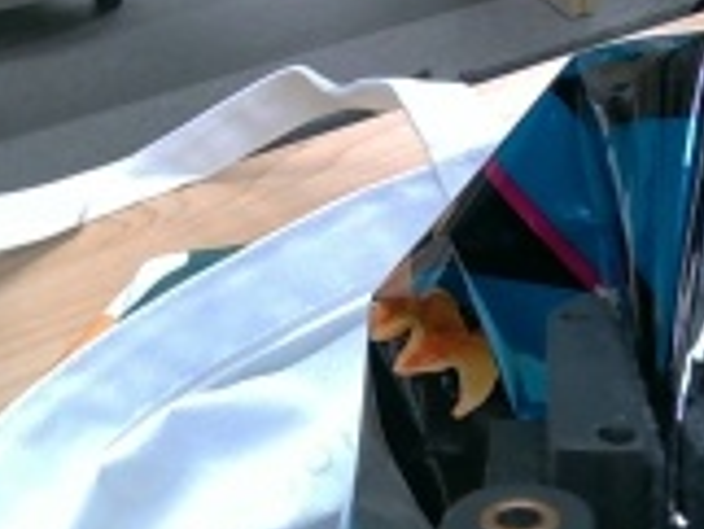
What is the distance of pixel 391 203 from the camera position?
27.8cm

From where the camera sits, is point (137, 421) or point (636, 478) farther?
point (137, 421)

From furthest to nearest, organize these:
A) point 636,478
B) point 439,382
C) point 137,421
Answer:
point 137,421, point 439,382, point 636,478

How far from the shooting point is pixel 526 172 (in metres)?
0.125

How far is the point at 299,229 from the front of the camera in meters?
0.273

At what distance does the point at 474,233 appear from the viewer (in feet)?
0.441

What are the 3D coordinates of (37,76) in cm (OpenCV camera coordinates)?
(-49.7, -30.2, 168.1)

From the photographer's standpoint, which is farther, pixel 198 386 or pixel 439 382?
pixel 198 386

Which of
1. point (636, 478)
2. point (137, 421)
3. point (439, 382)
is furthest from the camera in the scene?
point (137, 421)

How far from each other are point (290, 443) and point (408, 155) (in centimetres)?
19.4

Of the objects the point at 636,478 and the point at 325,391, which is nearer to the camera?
the point at 636,478

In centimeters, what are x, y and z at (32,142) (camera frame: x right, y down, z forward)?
(-46.4, -18.0, 154.3)

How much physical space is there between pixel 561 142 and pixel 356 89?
0.670ft

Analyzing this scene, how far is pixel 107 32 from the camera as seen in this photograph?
1.770 meters

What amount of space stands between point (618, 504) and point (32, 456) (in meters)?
0.194

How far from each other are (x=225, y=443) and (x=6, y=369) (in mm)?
123

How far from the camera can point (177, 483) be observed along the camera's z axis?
257mm

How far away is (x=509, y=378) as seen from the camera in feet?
0.433

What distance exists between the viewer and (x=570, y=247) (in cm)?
12.1

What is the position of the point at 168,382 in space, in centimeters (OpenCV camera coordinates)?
(-4.7, 3.2, 26.6)

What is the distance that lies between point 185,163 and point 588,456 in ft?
1.176

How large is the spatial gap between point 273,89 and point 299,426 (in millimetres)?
162

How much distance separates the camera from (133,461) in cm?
25.2
